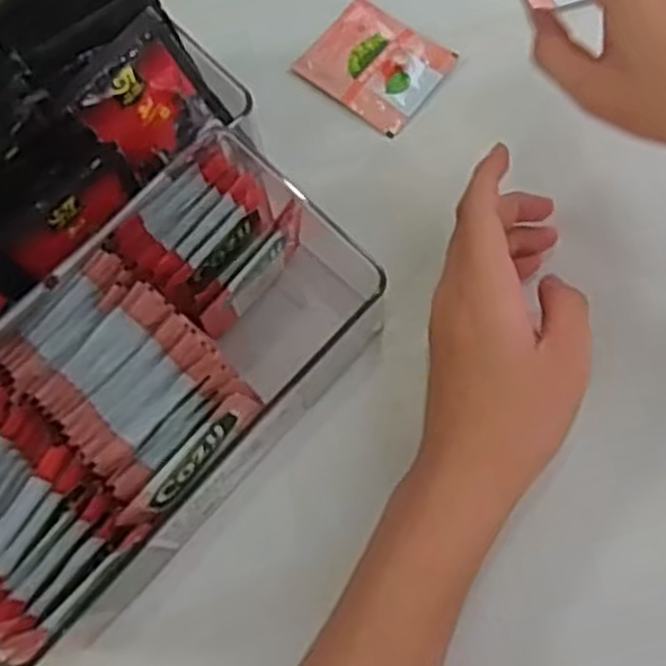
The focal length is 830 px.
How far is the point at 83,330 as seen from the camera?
355 millimetres

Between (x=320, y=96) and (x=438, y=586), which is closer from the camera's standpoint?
(x=438, y=586)

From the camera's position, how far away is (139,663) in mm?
409

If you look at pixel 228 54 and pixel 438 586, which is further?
pixel 228 54

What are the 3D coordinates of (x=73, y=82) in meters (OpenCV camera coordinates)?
(-0.120, -0.117, 0.375)

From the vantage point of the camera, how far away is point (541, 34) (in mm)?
364

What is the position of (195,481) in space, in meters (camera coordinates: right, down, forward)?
(-0.055, 0.058, 0.357)

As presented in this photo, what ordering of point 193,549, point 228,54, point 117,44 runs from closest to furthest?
point 117,44 → point 193,549 → point 228,54

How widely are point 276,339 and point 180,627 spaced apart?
137 mm

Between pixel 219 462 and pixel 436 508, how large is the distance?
0.092m

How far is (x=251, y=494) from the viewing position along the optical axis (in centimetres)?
43.0

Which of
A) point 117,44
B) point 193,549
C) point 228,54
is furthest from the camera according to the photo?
point 228,54

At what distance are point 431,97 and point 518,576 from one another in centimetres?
25.3

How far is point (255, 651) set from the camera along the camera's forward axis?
16.61 inches

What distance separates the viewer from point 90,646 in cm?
40.3

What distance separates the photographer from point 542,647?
15.48 inches

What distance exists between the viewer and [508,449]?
0.349 metres

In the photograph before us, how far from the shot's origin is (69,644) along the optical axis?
400 mm

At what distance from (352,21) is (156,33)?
0.435 feet

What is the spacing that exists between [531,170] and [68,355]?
24.8 cm

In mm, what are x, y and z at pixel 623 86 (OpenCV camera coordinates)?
(121, -103, 325)

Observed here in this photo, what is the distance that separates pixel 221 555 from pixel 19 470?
0.386ft

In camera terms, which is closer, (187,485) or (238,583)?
(187,485)
